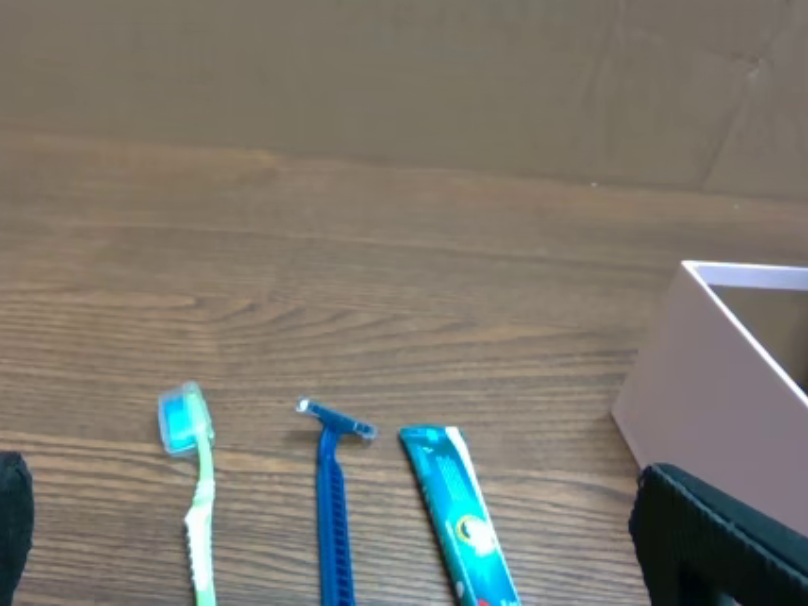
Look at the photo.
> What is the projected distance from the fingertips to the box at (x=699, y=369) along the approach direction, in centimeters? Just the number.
16.4
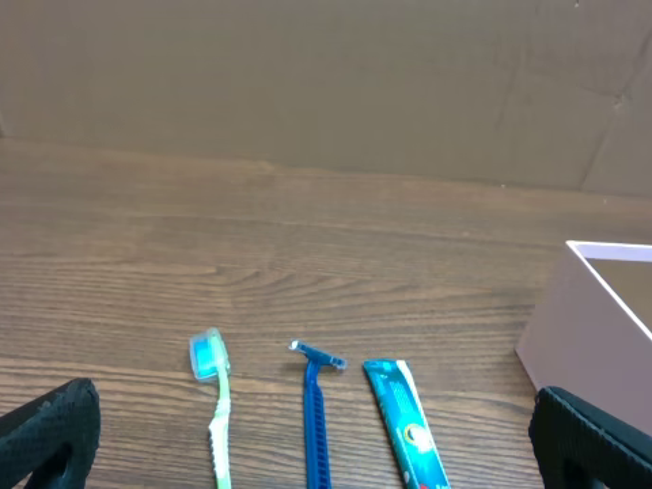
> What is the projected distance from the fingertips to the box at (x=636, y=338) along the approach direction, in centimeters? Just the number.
11.8
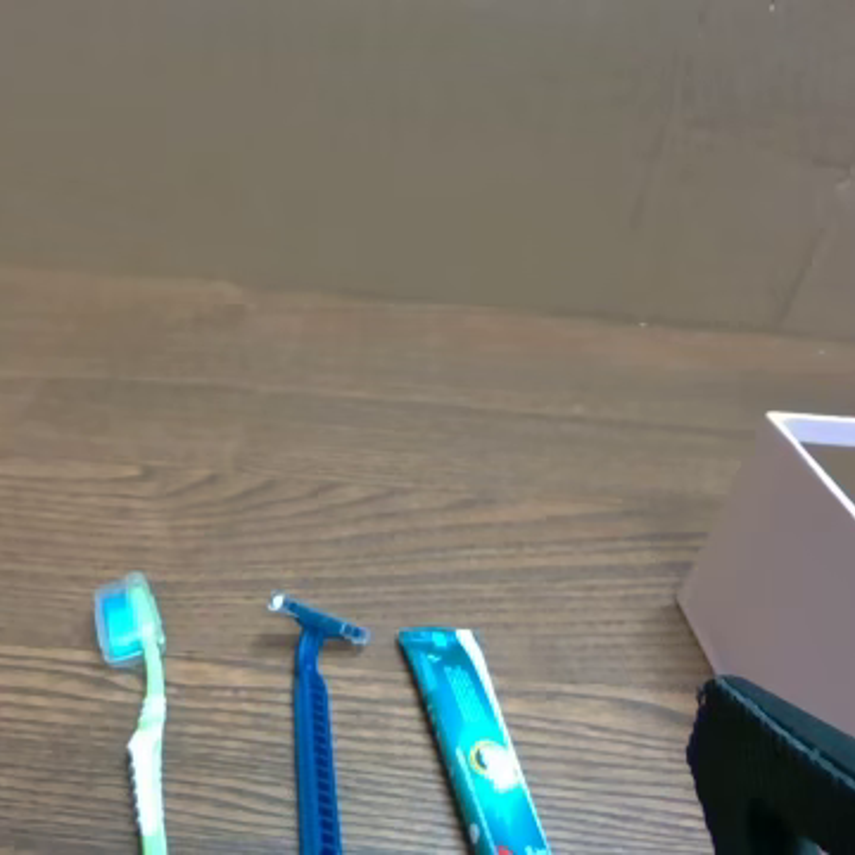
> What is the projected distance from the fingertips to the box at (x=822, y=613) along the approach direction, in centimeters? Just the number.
13.4
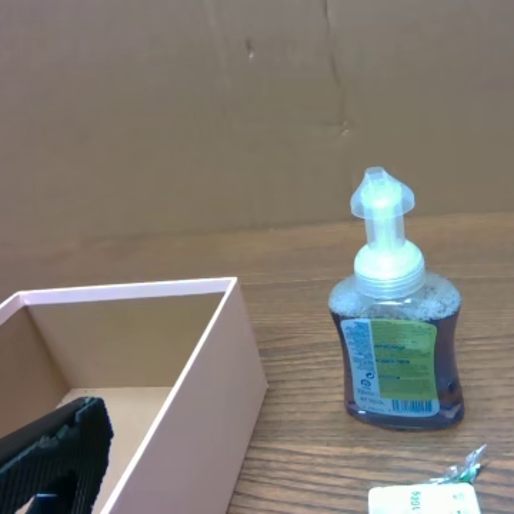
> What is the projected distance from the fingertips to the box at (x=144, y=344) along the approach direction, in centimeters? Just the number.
23.5
